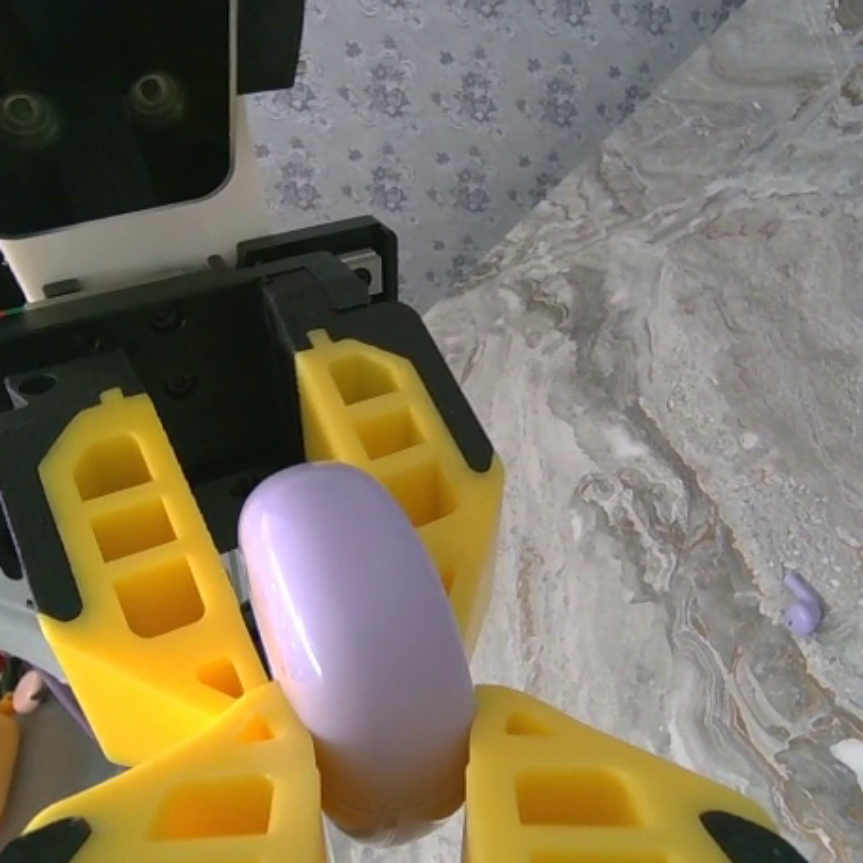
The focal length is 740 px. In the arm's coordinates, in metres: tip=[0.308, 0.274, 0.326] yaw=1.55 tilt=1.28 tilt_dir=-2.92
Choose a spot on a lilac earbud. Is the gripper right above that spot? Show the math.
Lilac earbud: at (803, 614)
Where the gripper would land: (392, 733)
Error right in the image ~ 0.022 m
Error up in the image ~ 0.143 m
Image right, in the arm's axes = (cos(yaw), sin(yaw)) = (cos(1.55), sin(1.55)) = (0.021, 1.000)
Image up, in the arm's axes = (-sin(yaw), cos(yaw)) = (-1.000, 0.021)
Move = error right * image right + error up * image up = 0.022 * (0.021, 1.000) + 0.143 * (-1.000, 0.021) = (-0.143, 0.025) m
Goal = tip + move = (0.308, 0.274) + (-0.143, 0.025) = (0.165, 0.299) m
Length of the move = sqrt((-0.143)**2 + 0.025**2) = 0.145 m
Lined up (within 0.02 m)? 0.145 >= 0.02, so no
